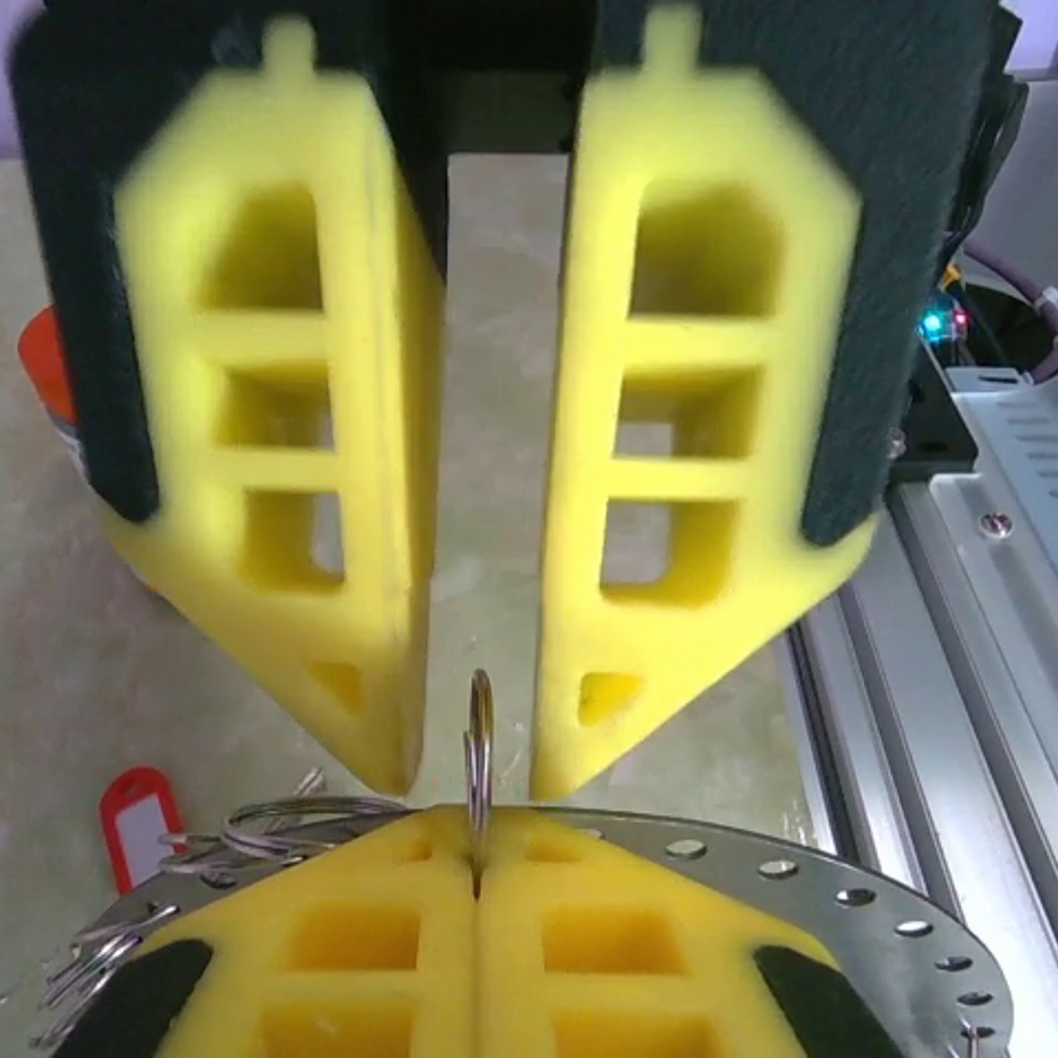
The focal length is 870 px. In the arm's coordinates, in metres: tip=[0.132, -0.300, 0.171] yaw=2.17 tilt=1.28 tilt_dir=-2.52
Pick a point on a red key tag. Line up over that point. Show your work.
Red key tag: at (137, 805)
Where the gripper would land: (477, 798)
Gap right in the image ≈ -0.122 m
Gap up in the image ≈ 0.078 m
Image right, in the arm's axes = (cos(yaw), sin(yaw)) = (cos(2.17), sin(2.17)) = (-0.564, 0.826)
Image up, in the arm's axes = (-sin(yaw), cos(yaw)) = (-0.826, -0.564)
Move = gap right · image right + gap up · image up = -0.122 · (-0.564, 0.826) + 0.078 · (-0.826, -0.564) = (0.004, -0.145) m
New position = tip + move = (0.132, -0.300) + (0.004, -0.145) = (0.136, -0.445) m
Distance to move = √(0.004² + (-0.145)²) = 0.145 m
Lined up before moving (within 0.02 m)? 0.145 ≥ 0.02, so no
